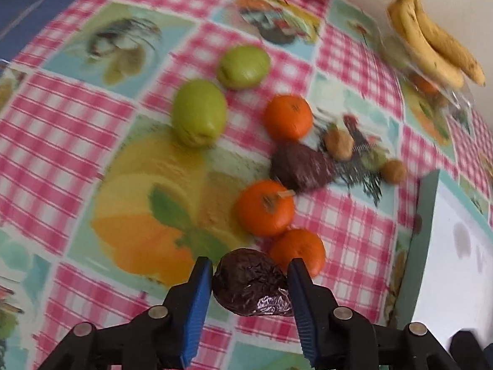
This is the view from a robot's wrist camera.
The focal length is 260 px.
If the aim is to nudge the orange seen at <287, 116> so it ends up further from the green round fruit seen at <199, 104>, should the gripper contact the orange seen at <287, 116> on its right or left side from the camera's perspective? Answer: Left.
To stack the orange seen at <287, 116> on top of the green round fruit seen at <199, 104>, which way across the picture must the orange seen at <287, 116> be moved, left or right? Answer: Left.
